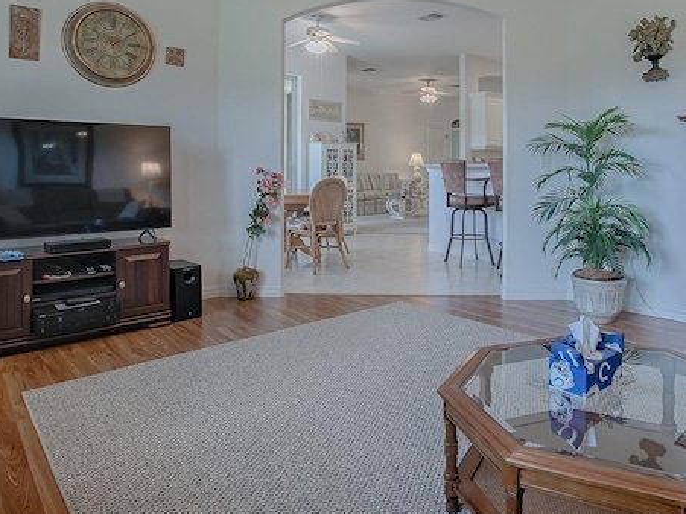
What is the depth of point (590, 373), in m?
1.76
